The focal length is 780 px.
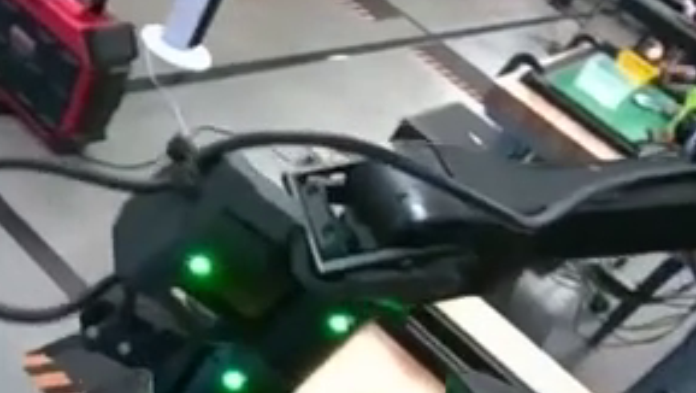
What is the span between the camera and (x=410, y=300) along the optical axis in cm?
36.3

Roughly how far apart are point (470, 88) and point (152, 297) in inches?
169.22

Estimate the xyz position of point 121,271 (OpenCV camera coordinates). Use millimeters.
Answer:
(-108, 35, 360)

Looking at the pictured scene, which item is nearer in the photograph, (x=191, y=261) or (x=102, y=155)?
(x=191, y=261)

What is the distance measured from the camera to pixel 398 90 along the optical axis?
3.97m

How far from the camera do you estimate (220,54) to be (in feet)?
10.69

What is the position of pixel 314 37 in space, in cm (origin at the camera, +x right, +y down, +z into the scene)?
(-18.1, -77.7, 396.0)

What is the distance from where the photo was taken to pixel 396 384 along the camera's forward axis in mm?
714

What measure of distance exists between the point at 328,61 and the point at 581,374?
1941 mm

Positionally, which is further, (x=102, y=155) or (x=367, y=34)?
(x=367, y=34)

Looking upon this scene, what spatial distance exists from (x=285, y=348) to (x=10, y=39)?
2.00 meters

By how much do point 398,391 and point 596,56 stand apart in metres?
1.76

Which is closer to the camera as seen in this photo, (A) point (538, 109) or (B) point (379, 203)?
(B) point (379, 203)

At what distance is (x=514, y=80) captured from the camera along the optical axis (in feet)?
5.91

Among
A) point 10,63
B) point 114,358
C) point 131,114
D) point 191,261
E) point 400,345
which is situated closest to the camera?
point 191,261

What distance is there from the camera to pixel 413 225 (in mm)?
351

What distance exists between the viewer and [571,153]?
168.6cm

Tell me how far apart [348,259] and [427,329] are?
18.65 inches

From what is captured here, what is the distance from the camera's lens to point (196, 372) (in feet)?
1.27

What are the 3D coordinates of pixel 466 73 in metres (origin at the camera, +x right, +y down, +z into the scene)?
(0.654, -0.692, 4.703)

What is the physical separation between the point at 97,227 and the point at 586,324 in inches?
66.23

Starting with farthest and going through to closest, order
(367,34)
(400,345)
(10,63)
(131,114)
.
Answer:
(367,34) → (131,114) → (10,63) → (400,345)

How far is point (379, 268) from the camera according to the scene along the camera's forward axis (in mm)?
351
